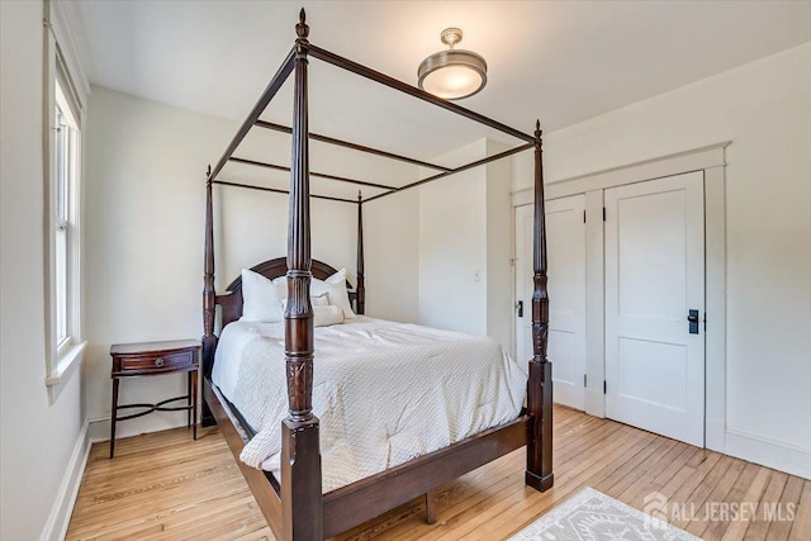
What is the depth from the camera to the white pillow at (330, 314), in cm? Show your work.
Edges: (313, 315), (343, 315)
True span parallel to the image plane ≈ 25.1 cm
Apparent span = 343 - 313 = 30 px
Focal length ≈ 370 px
Depth = focal length × true span / apparent span = 370 × 25.1 / 30 = 309.6 cm
